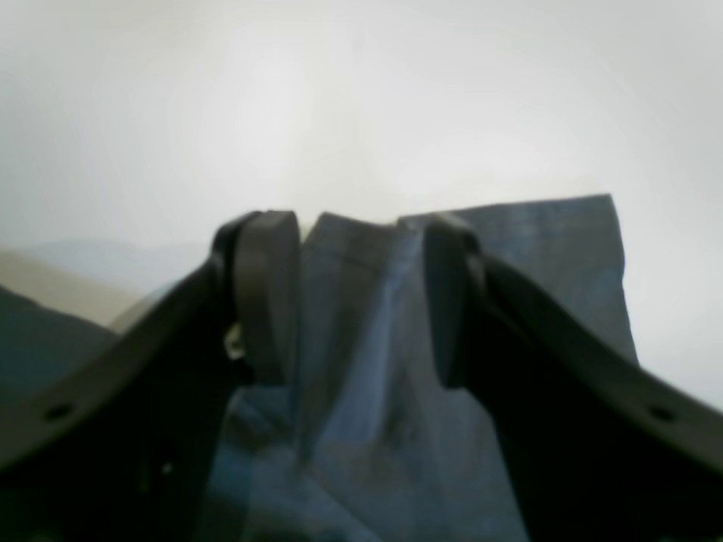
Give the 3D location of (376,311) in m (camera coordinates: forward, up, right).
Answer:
(0.143, -0.014, 0.005)

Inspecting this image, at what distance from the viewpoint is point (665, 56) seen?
20.9cm

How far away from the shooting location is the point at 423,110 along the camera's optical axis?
7.05 inches

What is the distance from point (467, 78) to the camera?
18.5 centimetres

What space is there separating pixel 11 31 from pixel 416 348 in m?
0.191

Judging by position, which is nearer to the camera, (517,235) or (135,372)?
(135,372)

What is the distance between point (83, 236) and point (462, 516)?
18.0 cm

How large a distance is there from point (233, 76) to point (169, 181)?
50mm

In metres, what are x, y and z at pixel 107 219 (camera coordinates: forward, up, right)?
(0.150, 0.019, -0.094)

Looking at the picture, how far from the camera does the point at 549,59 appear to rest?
0.194 meters

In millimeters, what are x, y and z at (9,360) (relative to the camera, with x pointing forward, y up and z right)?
(121, -27, -106)

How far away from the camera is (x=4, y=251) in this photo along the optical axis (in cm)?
14.3

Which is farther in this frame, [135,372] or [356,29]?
[356,29]

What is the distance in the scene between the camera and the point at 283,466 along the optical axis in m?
0.150

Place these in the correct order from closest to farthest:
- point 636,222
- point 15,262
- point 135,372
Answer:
point 135,372 < point 15,262 < point 636,222

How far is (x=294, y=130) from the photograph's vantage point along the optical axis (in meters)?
0.167

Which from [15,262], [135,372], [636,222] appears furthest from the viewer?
[636,222]

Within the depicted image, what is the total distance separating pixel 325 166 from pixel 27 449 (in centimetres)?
13.9

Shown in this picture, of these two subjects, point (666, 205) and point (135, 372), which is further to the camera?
point (666, 205)

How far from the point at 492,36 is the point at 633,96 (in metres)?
0.077

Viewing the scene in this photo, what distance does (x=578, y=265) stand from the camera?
188 mm

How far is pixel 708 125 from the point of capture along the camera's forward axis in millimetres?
211

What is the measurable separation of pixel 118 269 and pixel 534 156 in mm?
180
